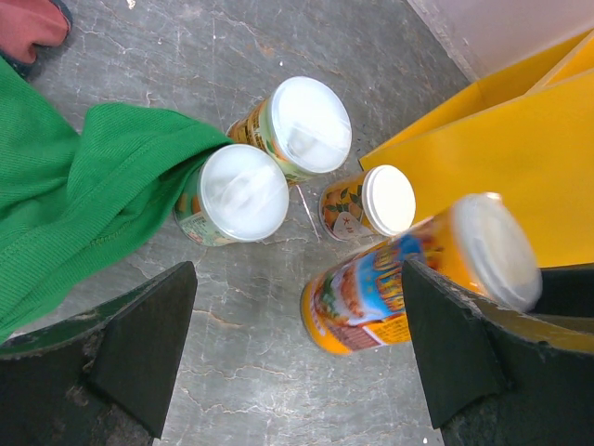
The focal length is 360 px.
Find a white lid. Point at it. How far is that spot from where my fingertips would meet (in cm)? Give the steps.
Where the fingertips would meet: pixel (296, 269), depth ≈ 14.9 cm
White lid: pixel (310, 121), depth ≈ 27.3 cm
Ahead = object depth - fingertip depth = 27.3 - 14.9 = 12.4 cm
Right of the fingertips ≈ 0.8 cm
Down from the fingertips ≈ -9.5 cm
Total distance = sqrt(ahead^2 + right^2 + down^2) = sqrt(12.4^2 + 0.8^2 + (-9.5)^2) = 15.6 cm
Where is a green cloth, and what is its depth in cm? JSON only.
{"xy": [85, 197], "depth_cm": 21.7}
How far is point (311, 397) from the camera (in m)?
0.337
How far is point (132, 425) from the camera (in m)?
0.095
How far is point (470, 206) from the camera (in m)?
0.192
